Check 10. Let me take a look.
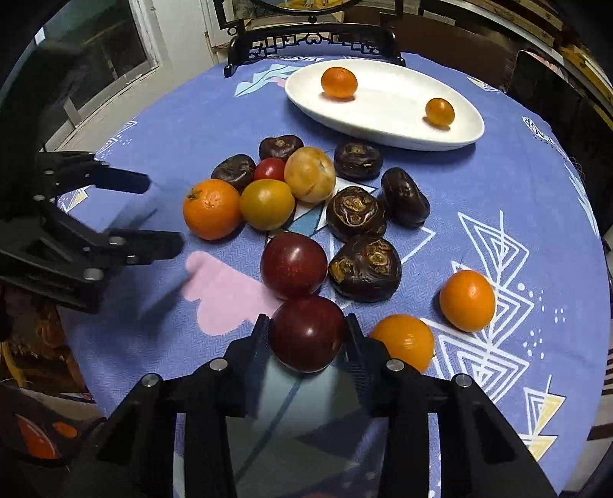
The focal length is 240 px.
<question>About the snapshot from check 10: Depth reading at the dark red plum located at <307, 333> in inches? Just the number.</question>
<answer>4.1</answer>
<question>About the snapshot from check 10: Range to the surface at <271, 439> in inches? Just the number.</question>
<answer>4.1</answer>
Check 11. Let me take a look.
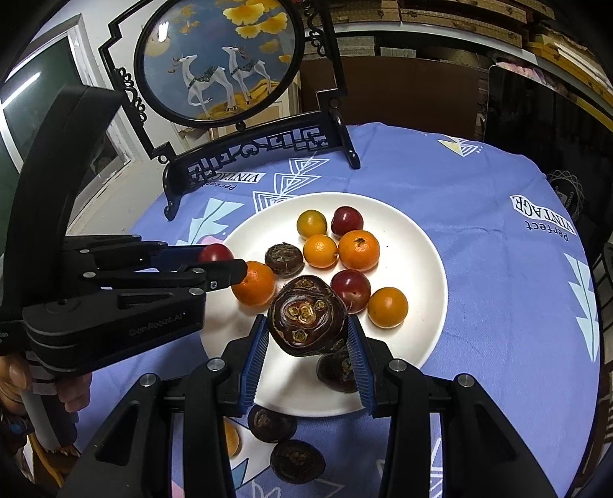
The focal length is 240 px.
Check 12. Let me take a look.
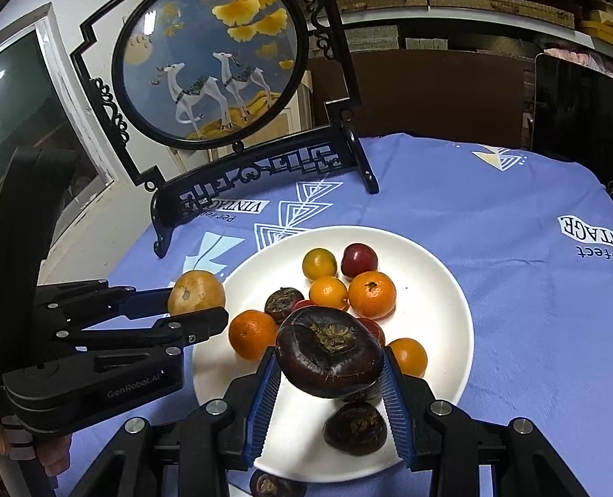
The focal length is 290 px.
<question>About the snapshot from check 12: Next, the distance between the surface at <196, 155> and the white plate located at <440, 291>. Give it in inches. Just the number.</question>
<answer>61.0</answer>
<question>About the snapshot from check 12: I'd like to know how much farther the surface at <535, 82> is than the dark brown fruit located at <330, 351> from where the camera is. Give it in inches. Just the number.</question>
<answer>19.1</answer>
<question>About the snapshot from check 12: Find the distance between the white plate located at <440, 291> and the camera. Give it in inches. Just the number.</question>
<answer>9.3</answer>
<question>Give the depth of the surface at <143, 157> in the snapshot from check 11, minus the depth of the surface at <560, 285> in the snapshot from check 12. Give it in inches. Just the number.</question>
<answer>31.3</answer>
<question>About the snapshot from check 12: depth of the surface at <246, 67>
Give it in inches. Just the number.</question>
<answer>13.6</answer>
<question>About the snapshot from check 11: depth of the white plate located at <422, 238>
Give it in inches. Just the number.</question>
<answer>9.1</answer>
